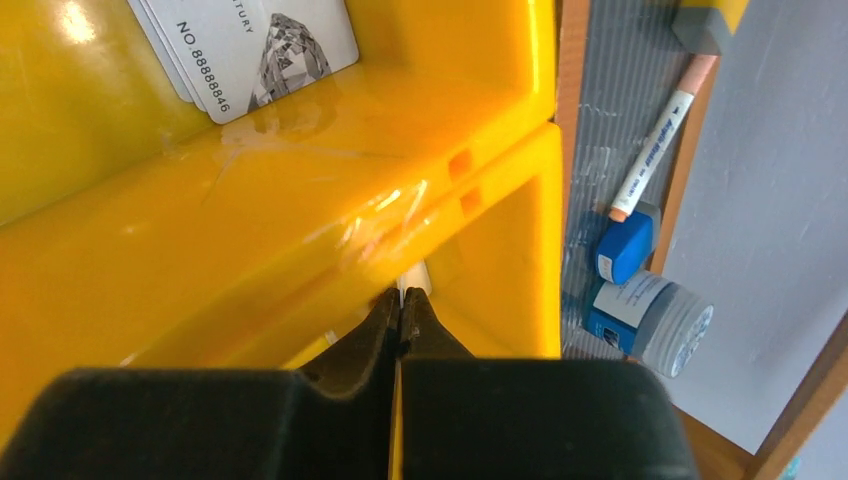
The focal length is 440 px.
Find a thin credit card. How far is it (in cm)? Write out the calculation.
Pixel: (257, 47)
Edge pixels: (178, 62), (354, 62)
Apparent size = 354 - 178 = 176 px
True size: about 5.3 cm
Depth = focal length * true size / apparent size = 440 * 5.3 / 176 = 13.2 cm
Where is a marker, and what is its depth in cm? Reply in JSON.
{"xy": [690, 84], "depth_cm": 27.2}
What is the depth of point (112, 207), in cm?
10.4
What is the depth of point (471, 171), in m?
0.10
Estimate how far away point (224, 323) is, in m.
0.08
